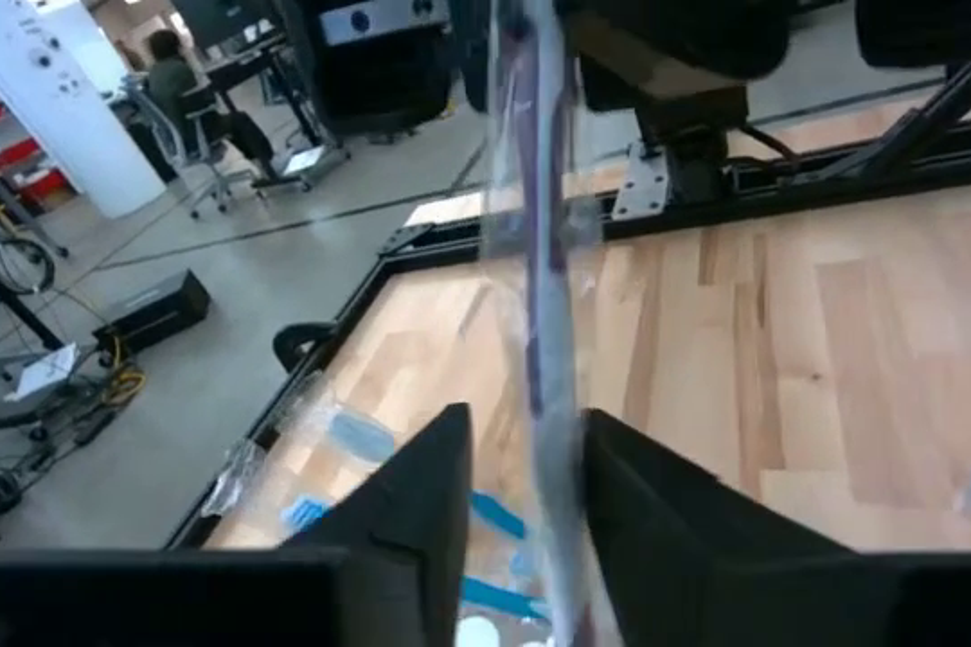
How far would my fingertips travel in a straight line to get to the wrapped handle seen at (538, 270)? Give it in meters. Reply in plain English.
Distance from the claw tips to the wrapped handle seen at (538, 270) is estimated at 0.034 m.
